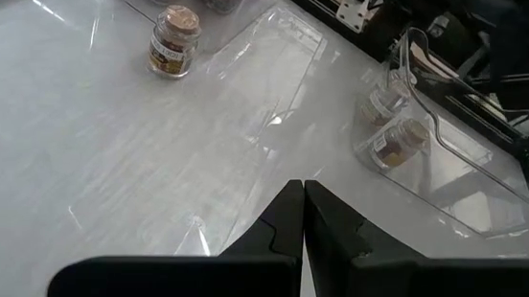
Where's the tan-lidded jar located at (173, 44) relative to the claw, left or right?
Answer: left
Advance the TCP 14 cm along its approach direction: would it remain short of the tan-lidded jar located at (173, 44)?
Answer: yes
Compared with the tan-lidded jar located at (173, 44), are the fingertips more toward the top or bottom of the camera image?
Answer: bottom
